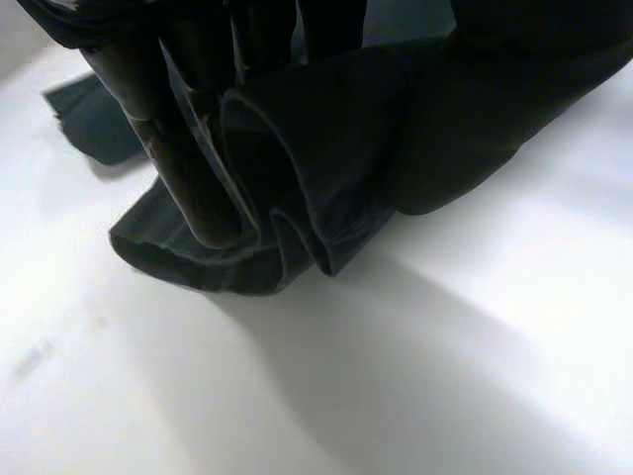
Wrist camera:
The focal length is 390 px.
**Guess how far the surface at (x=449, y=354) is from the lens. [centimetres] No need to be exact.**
Roughly 19 centimetres

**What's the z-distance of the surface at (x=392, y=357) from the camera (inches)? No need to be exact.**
Roughly 8 inches

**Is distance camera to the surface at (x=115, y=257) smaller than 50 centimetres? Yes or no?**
Yes

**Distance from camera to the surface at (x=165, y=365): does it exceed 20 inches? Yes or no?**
No

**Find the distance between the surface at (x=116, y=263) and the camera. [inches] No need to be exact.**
Roughly 10 inches

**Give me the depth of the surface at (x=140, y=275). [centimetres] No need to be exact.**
Roughly 25 centimetres

